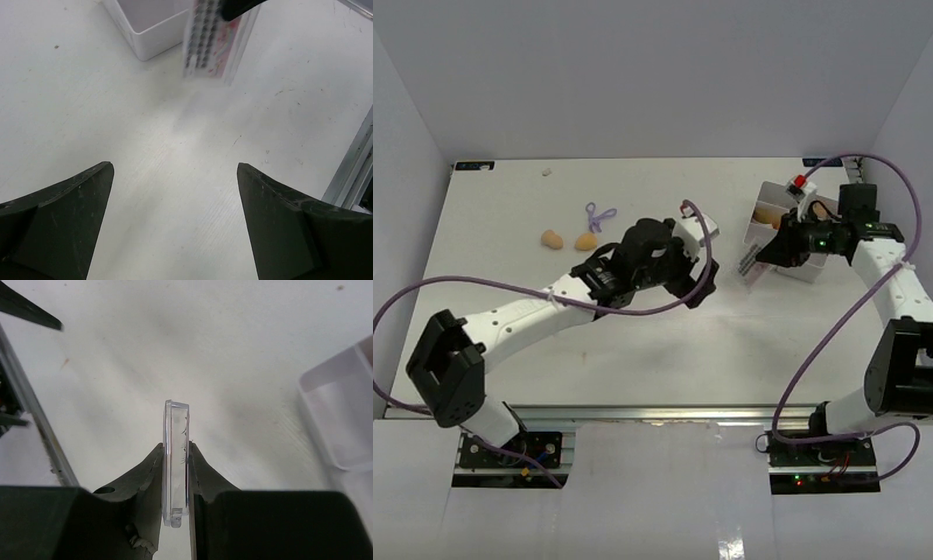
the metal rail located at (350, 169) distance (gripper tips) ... 13 inches.
